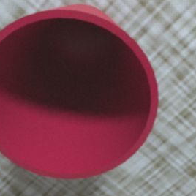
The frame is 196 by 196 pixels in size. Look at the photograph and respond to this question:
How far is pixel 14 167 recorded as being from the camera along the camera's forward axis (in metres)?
0.260

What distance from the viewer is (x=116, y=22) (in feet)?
0.680

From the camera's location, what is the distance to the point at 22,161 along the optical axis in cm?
13.7

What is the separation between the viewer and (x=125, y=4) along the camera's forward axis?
0.202m

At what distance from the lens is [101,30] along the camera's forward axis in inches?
8.10

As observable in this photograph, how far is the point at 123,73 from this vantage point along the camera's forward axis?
0.579 feet
